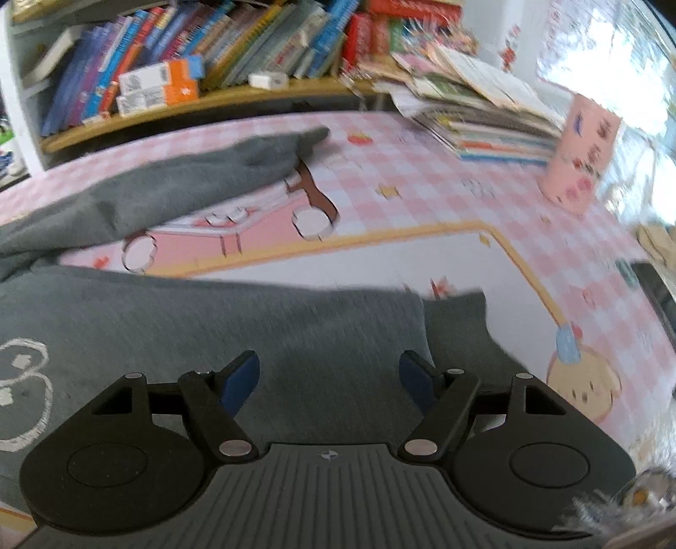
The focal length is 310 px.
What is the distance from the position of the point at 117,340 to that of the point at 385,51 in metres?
0.691

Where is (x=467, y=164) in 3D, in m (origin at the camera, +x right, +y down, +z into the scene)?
(0.191, -0.159, 0.378)

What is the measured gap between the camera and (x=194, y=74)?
0.398 metres

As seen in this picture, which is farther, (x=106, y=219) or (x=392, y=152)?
(x=392, y=152)

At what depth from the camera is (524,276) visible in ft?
0.801

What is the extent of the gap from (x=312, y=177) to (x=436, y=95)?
213 millimetres

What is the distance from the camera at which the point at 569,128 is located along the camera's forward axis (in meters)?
0.272

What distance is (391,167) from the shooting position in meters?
0.353

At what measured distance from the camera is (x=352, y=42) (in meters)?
0.460

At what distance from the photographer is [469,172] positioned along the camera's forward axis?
36.3 centimetres

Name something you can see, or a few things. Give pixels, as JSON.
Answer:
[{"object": "window", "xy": [599, 46]}]

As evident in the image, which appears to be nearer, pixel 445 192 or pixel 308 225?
pixel 308 225

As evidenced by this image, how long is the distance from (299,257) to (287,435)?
145mm

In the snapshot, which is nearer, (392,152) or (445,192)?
(445,192)

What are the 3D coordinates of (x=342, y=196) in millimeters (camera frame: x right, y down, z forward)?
(15, -84, 305)

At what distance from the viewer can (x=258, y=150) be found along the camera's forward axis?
32.9 centimetres

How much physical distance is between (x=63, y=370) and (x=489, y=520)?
0.214 meters

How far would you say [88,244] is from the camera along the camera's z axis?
248 millimetres
